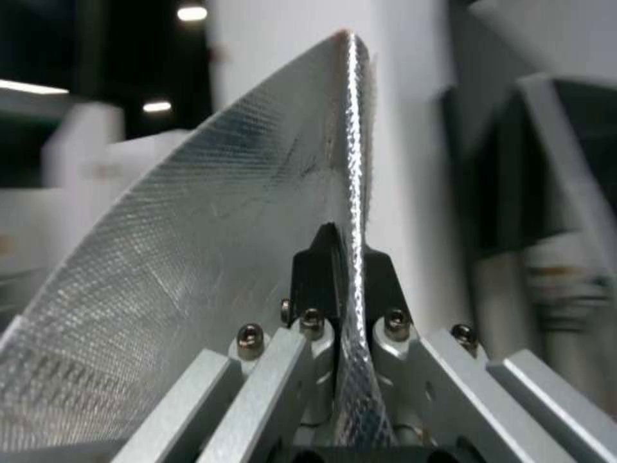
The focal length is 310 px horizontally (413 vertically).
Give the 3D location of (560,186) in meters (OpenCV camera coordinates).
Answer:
(0.810, -0.111, 0.996)

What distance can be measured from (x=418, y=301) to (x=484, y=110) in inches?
19.34

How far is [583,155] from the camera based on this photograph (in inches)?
39.21

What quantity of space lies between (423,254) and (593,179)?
1.882ft

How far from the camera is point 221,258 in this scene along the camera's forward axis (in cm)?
18.2

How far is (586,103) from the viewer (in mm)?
1027

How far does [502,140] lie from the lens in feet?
3.289

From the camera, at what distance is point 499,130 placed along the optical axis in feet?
3.289

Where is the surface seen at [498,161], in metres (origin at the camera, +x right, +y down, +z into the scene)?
(0.594, -0.168, 0.975)

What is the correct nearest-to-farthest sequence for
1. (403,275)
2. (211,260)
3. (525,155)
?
(211,260)
(403,275)
(525,155)

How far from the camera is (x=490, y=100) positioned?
3.274 ft

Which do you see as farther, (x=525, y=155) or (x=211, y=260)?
(x=525, y=155)

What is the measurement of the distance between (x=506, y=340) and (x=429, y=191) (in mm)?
508

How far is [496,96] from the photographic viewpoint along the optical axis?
1.031m

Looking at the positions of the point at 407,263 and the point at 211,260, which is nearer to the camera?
the point at 211,260

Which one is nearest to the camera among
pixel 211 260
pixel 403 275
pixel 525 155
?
pixel 211 260

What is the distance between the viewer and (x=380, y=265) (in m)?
0.122

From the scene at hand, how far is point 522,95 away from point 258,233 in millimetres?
1215

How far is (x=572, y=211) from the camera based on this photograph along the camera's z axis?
95.8cm

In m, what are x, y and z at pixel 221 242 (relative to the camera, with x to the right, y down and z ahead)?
(-0.051, 0.005, 0.180)

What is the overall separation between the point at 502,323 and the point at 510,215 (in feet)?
1.111

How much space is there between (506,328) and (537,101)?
60.0 centimetres
